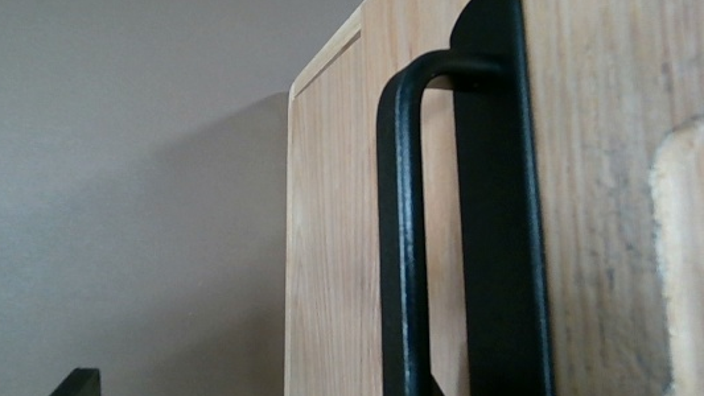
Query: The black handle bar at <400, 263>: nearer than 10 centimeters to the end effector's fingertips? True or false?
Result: true
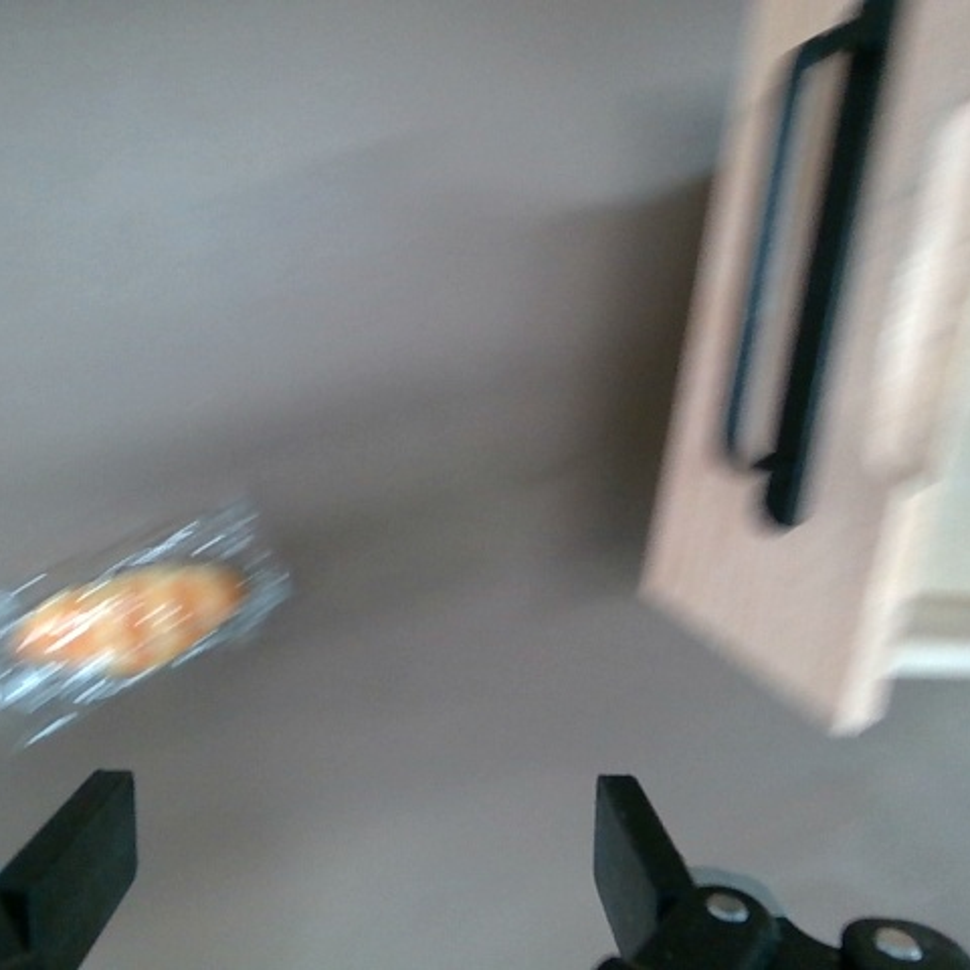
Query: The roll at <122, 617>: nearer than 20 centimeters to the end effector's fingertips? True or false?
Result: false
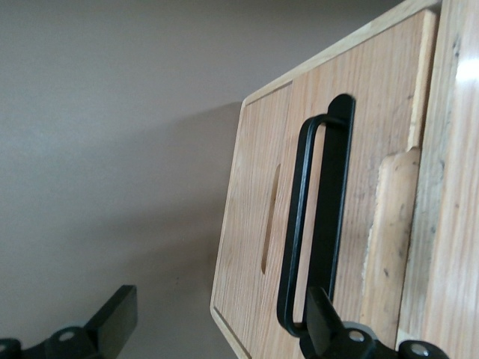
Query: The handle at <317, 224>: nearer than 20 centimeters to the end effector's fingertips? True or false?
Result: true
